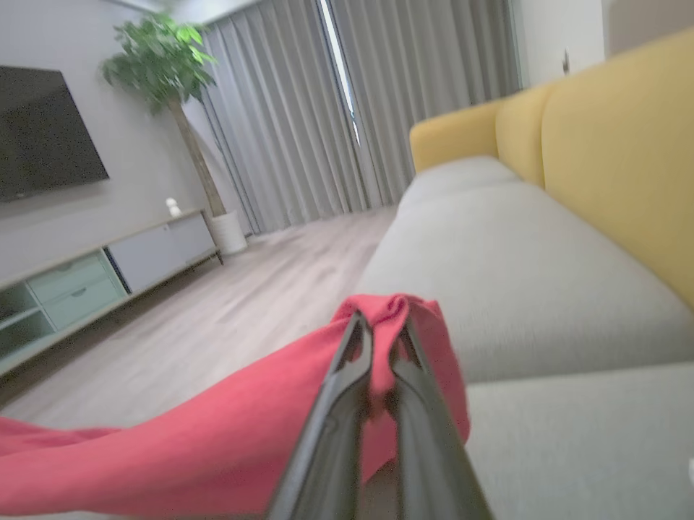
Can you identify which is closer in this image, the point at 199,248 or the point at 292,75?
the point at 199,248

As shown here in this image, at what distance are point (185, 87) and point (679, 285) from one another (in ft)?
10.931

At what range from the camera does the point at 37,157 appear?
2146mm

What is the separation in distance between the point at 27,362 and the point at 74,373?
647 mm

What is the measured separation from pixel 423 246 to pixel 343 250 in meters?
1.592

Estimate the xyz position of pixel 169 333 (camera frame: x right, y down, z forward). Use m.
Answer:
(-0.916, 0.383, 1.889)

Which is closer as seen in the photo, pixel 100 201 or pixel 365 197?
pixel 100 201

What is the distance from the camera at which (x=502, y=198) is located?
1092 mm

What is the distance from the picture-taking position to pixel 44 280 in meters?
1.827

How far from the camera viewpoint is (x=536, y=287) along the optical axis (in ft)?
1.720

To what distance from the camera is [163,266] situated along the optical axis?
8.218 ft

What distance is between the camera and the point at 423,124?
2598 millimetres

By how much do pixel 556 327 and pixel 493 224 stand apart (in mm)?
452

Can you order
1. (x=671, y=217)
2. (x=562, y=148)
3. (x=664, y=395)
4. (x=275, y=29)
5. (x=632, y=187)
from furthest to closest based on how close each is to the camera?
(x=275, y=29)
(x=562, y=148)
(x=632, y=187)
(x=671, y=217)
(x=664, y=395)

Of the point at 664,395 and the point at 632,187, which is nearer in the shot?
the point at 664,395

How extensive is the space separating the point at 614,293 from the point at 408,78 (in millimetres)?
3207

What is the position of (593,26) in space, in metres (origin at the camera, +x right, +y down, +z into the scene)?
(0.974, -0.932, 1.372)

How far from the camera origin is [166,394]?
128.8 cm

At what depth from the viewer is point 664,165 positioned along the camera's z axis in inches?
19.67

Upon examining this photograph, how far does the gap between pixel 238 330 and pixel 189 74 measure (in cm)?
227.3

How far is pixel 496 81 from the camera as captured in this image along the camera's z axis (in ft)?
9.977

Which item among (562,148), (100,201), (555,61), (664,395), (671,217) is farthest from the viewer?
(100,201)

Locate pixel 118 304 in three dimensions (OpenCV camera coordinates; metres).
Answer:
(-1.330, 0.264, 2.159)
